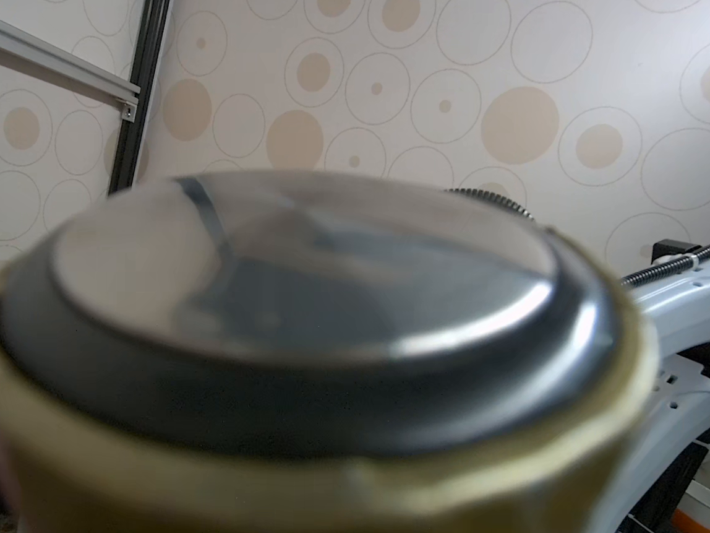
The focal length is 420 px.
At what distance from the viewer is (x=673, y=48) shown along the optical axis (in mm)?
645

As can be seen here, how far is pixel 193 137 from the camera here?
75.4 centimetres

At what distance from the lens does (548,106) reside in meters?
0.670

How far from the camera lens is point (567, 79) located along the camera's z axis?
0.663 metres

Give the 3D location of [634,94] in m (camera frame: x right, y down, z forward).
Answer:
(0.378, -0.220, 0.655)

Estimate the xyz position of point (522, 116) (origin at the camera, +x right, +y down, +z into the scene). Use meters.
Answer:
(0.241, -0.207, 0.675)

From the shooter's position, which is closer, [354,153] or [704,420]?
[704,420]

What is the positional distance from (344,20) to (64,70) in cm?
43.9

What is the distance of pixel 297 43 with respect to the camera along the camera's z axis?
711mm

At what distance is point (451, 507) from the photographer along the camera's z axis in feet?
0.210

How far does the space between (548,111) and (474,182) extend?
0.134m

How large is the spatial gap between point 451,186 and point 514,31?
21.9 cm

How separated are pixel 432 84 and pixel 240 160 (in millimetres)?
343

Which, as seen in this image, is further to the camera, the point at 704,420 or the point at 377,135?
the point at 377,135

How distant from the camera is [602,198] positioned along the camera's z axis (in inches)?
26.47

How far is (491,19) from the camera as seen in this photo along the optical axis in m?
0.668
